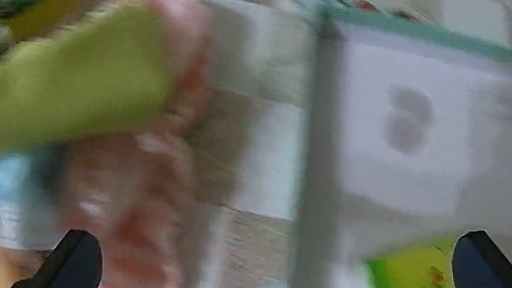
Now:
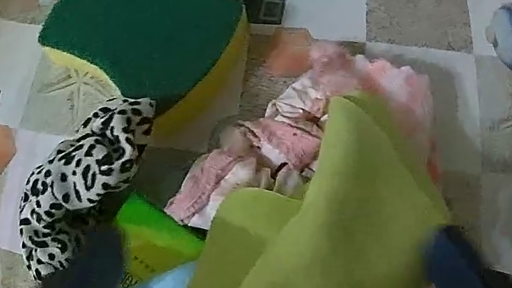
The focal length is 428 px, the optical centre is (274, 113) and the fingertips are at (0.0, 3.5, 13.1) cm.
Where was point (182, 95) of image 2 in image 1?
[32, 3]
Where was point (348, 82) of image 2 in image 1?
out of view
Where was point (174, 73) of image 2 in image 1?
out of view
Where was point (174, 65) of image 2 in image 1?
out of view
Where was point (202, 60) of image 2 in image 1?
out of view
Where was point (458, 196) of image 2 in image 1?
[228, 109]
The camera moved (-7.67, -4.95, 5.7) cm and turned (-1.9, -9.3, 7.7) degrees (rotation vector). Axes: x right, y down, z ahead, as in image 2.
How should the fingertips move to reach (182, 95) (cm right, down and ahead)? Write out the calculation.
Match in image 1: (32, 3)
Lens distortion: too large to triangulate
Depth by eye ~ 18.8 cm
Right of the camera = (x - centre x) * depth / focal length = (182 - 274) * 18.8 / 428 = -4.0 cm
Down from the camera = (y - centre y) * depth / focal length = (95 - 113) * 18.8 / 428 = -0.8 cm
From the fingertips = (right, down, depth) - fingertips = (-4.0, -0.8, 18.8) - (0.0, 3.5, 13.1) = (-4.0, -4.3, 5.7) cm
Is that point where the fingertips would close? no
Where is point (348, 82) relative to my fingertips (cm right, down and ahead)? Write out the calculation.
Match in image 1: out of view, so can't triangulate
Depth by eye ~ 17.4 cm
Right of the camera = (x - centre x) * depth / focal length = (348 - 274) * 17.4 / 428 = 3.0 cm
Down from the camera = (y - centre y) * depth / focal length = (82 - 113) * 17.4 / 428 = -1.3 cm
From the fingertips = (right, down, depth) - fingertips = (3.0, -1.3, 17.4) - (0.0, 3.5, 13.1) = (3.0, -4.8, 4.3) cm
Is that point where the fingertips would close? no
